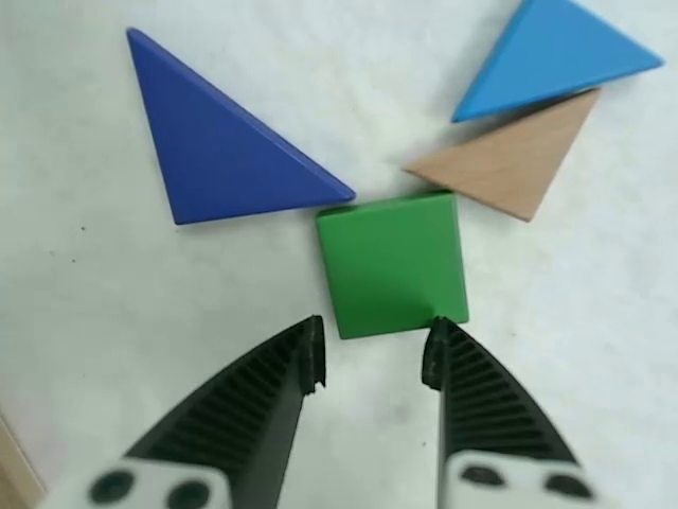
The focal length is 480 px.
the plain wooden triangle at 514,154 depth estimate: 112 mm
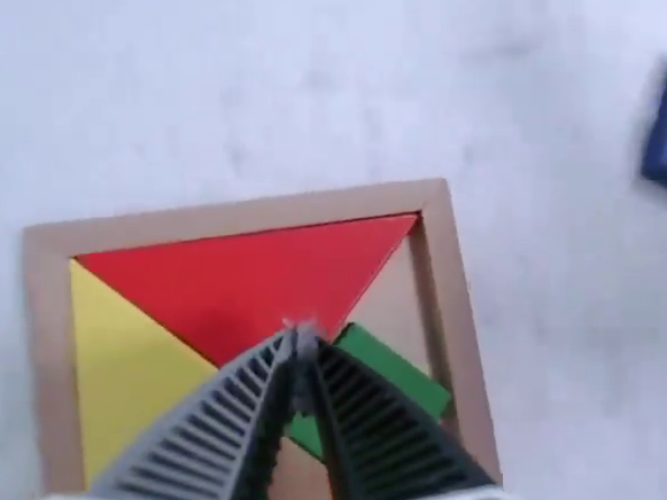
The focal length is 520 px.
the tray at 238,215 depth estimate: 143 mm
